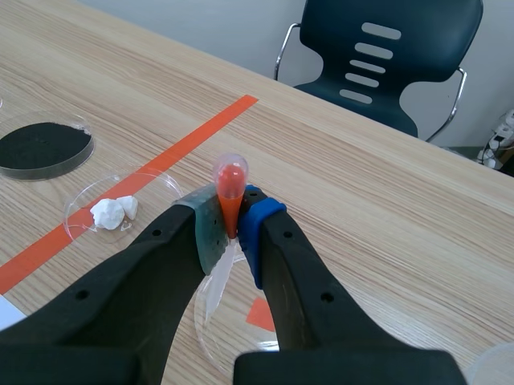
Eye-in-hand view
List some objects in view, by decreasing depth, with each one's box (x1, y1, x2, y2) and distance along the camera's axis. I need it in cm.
- dark blue chair: [275, 0, 483, 141]; 88.5 cm
- petri dish with black powder: [0, 111, 94, 180]; 29.1 cm
- clear petri dish: [63, 171, 183, 250]; 27.6 cm
- white chunk: [116, 196, 138, 220]; 24.8 cm
- white chunk: [90, 199, 124, 230]; 23.6 cm
- orange tape strip: [0, 95, 258, 294]; 21.8 cm
- orange tape strip: [246, 298, 275, 332]; 21.3 cm
- clear petri dish: [194, 248, 279, 378]; 20.2 cm

